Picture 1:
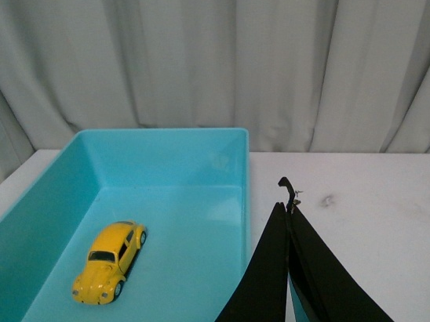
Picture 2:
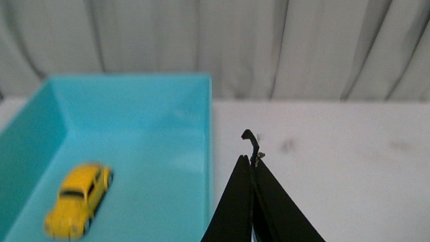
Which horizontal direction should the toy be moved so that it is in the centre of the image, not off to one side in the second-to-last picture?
Right
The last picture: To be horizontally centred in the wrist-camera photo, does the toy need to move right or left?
Right
